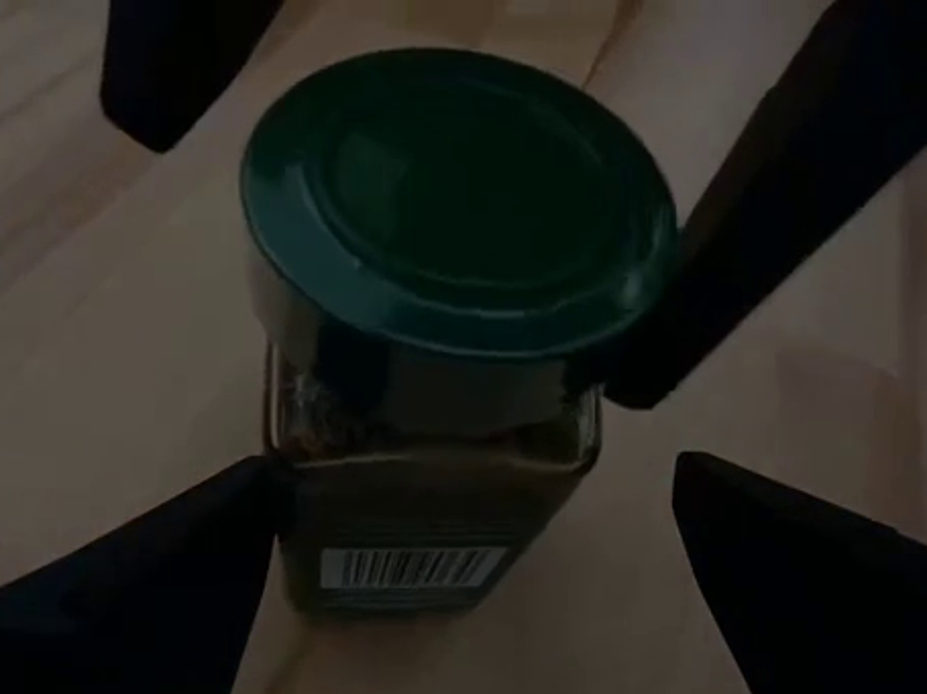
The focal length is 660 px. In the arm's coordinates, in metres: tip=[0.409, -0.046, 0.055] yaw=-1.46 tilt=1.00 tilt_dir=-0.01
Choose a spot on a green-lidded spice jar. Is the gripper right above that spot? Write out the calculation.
Green-lidded spice jar: pixel (459, 204)
Where the gripper would land: (481, 487)
Offset right in the picture: about -0.016 m
Offset up in the picture: about 0.003 m
Picture right, in the arm's axes = (cos(yaw), sin(yaw)) = (cos(-1.46), sin(-1.46)) = (0.111, -0.994)
Picture up, in the arm's axes = (-sin(yaw), cos(yaw)) = (0.994, 0.111)
Move = offset right * picture right + offset up * picture up = -0.016 * (0.111, -0.994) + 0.003 * (0.994, 0.111) = (0.001, 0.016) m
Goal = tip + move = (0.409, -0.046) + (0.001, 0.016) = (0.410, -0.030) m
Length of the move = sqrt(0.001^2 + 0.016^2) = 0.016 m
Lined up (within 0.02 m)? 0.016 < 0.02, so yes
